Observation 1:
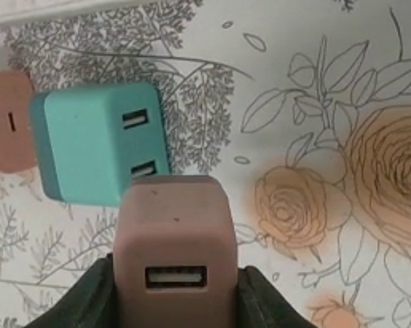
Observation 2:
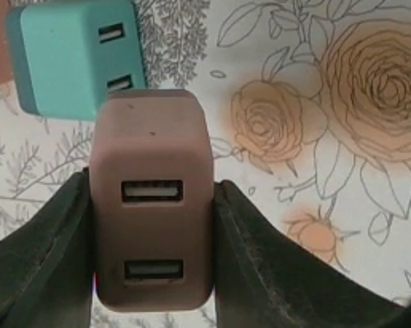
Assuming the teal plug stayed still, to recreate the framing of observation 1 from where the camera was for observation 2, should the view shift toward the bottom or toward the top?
toward the top
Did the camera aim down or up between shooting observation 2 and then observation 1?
up
